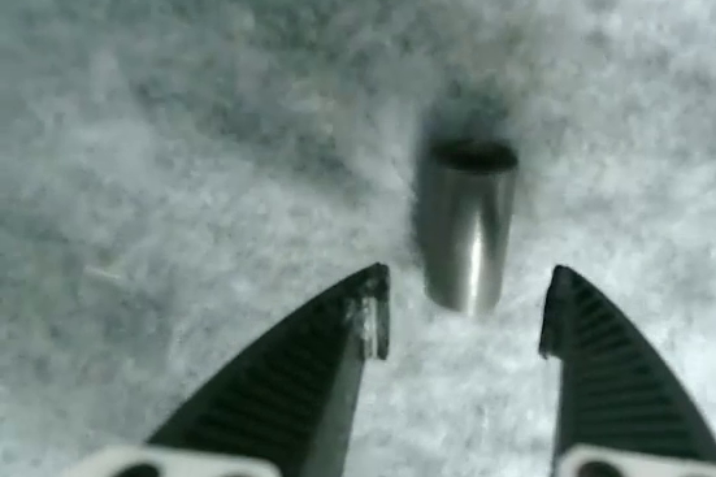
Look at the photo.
longest extent of the steel sleeve: 38 millimetres.
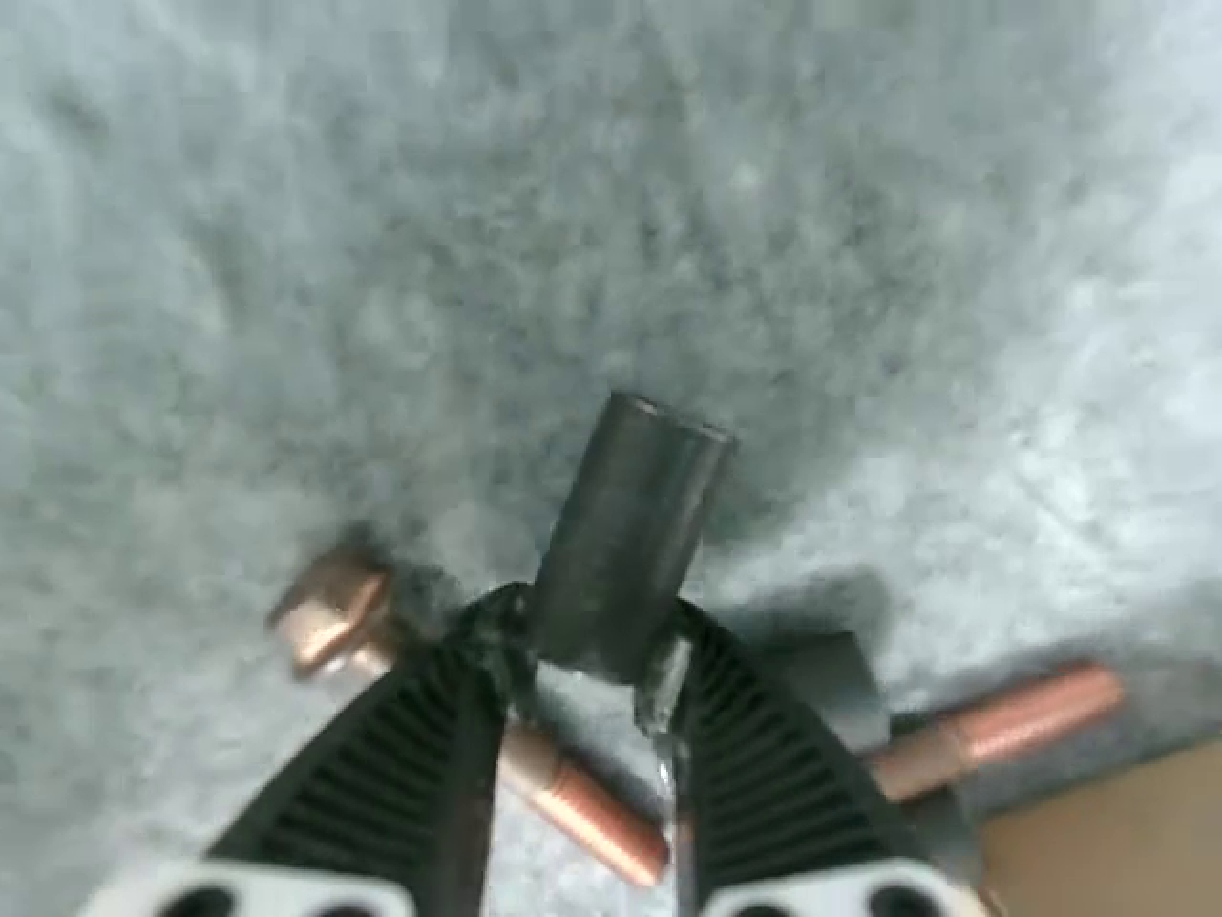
longest extent of the black sleeve: 36 millimetres.
